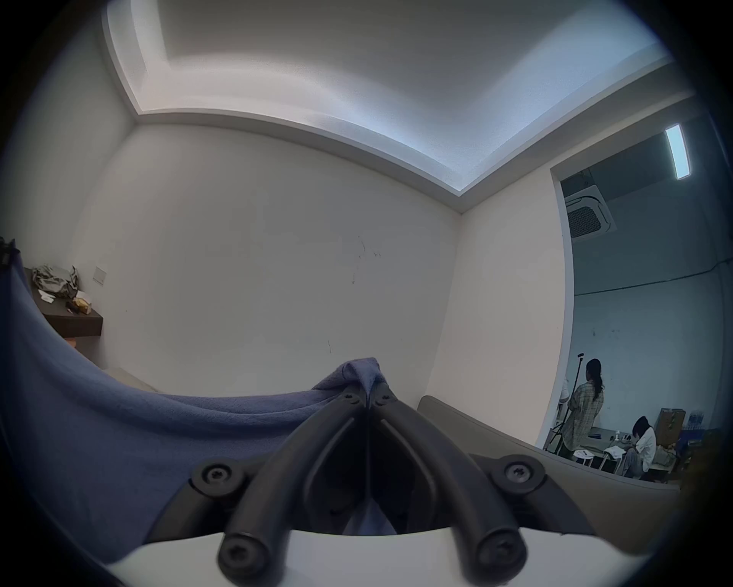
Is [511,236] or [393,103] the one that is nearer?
[511,236]

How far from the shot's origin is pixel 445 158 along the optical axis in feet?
4.91

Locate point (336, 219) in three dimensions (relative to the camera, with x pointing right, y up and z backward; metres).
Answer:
(-0.179, 0.454, -1.275)

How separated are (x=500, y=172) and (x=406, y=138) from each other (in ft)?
2.62

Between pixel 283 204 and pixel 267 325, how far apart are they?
716mm

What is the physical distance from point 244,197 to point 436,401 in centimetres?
168.8

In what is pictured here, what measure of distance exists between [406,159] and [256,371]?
5.591 feet

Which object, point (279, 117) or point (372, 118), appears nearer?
point (279, 117)

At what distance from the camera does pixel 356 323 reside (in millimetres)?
1238

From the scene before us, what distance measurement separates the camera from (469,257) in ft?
4.44

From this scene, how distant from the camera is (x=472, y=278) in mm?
1276

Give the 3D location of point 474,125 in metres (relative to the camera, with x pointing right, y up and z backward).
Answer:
(0.791, 1.230, -1.139)

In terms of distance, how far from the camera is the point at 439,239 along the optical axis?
147.5 cm

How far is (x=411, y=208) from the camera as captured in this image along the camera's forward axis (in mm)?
1440

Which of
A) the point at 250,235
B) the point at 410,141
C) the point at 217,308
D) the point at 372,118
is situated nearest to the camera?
the point at 217,308

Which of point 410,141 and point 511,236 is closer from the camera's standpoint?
point 511,236

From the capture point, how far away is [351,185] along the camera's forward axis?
4.362 ft

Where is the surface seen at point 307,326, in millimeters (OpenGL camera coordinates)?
(-322, -178, -1158)

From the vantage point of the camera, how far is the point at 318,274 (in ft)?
3.96

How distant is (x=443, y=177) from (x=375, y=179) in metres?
0.55

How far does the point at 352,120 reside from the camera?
1327 millimetres

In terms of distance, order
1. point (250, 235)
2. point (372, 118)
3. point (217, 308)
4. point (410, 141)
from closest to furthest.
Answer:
point (217, 308) → point (250, 235) → point (372, 118) → point (410, 141)

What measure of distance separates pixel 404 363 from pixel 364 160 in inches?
54.00
